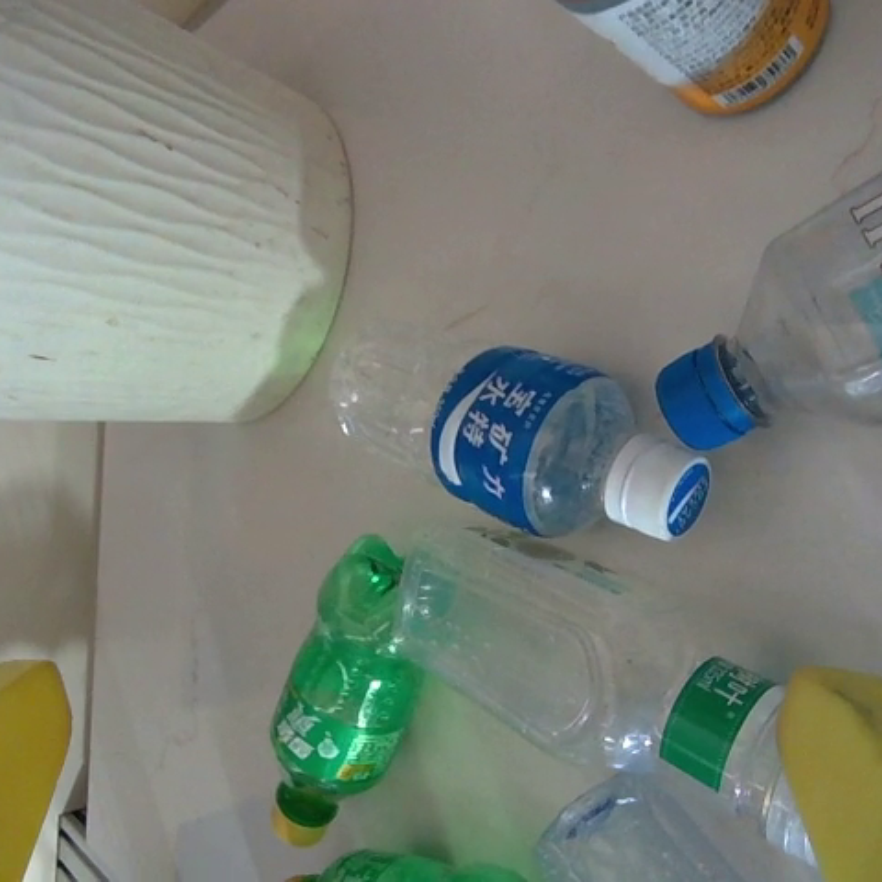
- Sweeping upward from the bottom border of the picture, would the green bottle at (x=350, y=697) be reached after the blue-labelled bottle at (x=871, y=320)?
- No
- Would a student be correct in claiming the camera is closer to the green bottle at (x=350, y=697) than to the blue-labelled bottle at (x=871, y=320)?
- No
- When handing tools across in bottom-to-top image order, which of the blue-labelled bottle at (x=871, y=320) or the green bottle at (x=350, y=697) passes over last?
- The blue-labelled bottle
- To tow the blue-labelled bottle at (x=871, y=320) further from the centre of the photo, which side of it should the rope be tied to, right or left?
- Right
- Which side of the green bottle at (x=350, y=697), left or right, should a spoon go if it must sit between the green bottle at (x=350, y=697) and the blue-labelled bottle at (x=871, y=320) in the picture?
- Right
